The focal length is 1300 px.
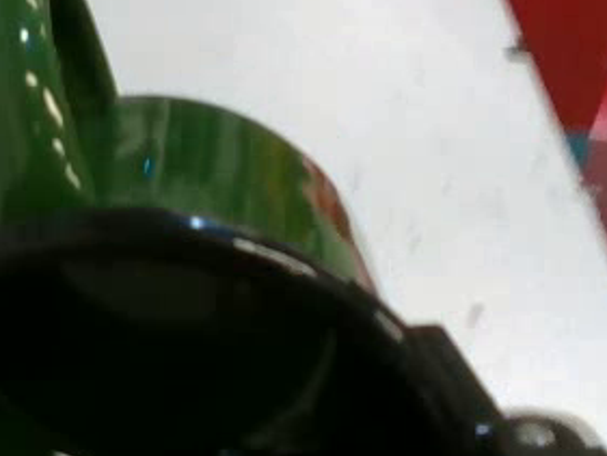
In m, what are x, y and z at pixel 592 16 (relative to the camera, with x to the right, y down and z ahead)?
(0.221, -0.164, 1.031)

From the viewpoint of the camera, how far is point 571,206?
0.630 metres

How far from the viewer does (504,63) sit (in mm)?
718

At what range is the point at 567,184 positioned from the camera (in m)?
0.641

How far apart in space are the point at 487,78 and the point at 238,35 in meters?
0.135

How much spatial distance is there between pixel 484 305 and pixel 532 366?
3.7cm

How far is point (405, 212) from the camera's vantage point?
0.613 metres

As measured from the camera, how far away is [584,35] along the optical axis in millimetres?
1044

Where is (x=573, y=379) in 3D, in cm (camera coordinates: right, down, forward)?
(10.7, 6.0, 54.4)

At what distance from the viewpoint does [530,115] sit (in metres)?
0.683

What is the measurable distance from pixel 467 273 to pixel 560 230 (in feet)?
0.188

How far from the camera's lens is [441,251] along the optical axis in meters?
0.595

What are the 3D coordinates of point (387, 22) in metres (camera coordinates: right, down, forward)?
(0.047, -0.116, 0.739)

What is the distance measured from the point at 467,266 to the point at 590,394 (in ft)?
0.265

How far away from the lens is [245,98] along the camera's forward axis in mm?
668

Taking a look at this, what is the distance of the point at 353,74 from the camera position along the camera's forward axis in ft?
2.285
